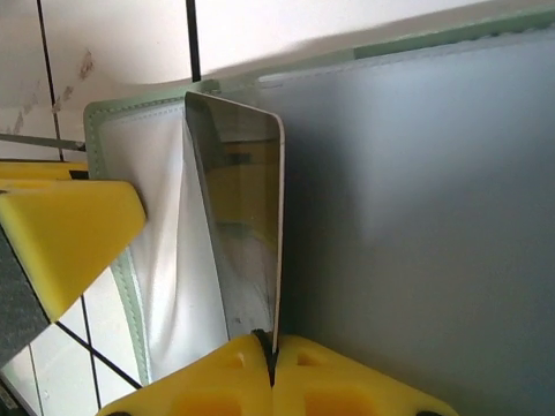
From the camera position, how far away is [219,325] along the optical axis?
133 mm

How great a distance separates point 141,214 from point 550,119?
0.362 feet

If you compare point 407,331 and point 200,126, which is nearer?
point 407,331

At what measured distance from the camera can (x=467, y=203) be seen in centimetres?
7.7

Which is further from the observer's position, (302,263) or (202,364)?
(302,263)

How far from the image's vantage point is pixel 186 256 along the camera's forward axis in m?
0.136

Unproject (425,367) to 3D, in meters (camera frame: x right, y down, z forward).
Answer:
(0.029, 0.031, 0.090)

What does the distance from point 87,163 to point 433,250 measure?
13.7 centimetres

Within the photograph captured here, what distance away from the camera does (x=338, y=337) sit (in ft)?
0.336

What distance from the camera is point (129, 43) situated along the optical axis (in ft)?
0.460

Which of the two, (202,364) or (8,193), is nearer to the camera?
(202,364)

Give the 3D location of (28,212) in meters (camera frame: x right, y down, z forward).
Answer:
(-0.061, 0.001, 0.109)

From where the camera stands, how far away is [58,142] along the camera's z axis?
0.638 feet

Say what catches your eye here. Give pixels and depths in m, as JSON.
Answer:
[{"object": "card holder", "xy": [448, 202], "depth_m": 0.079}, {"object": "dark credit card", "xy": [246, 202], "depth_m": 0.101}]

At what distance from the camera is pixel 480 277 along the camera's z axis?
0.255ft

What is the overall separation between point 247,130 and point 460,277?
50 mm

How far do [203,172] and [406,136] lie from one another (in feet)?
0.175

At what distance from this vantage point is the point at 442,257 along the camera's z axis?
8.2cm
